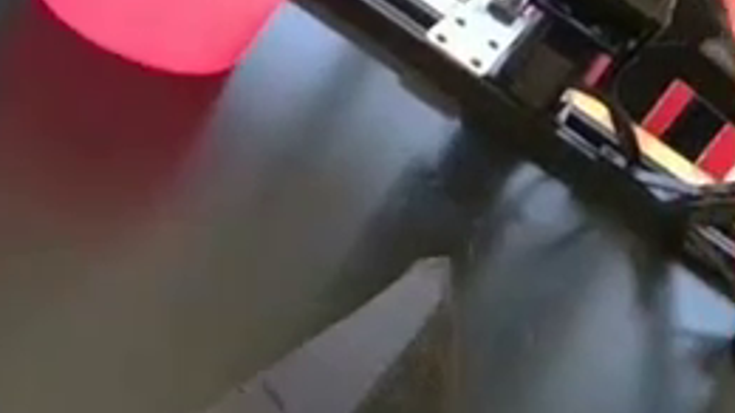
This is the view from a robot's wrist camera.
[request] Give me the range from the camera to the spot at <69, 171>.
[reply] Approx. 39.1 cm.
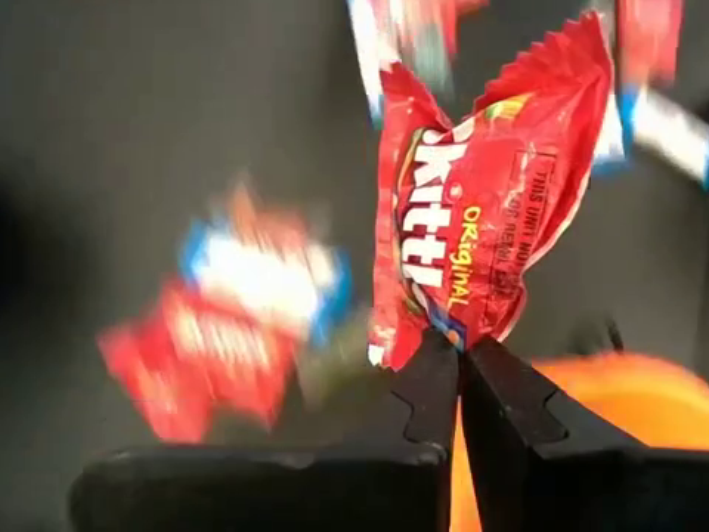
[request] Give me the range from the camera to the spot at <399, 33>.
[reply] Approx. 34.4 cm.
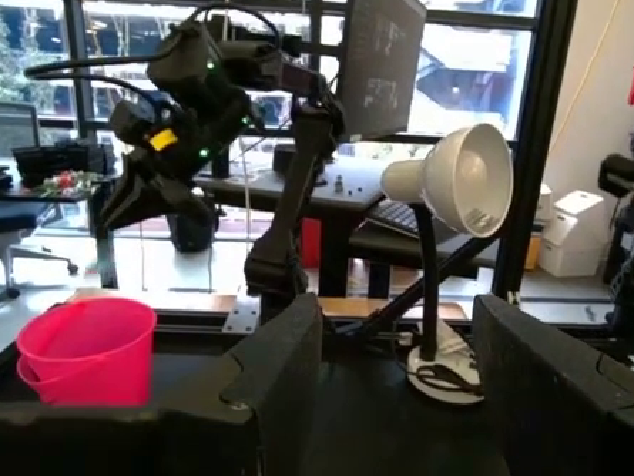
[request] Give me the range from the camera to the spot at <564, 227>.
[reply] Approx. 300.4 cm.
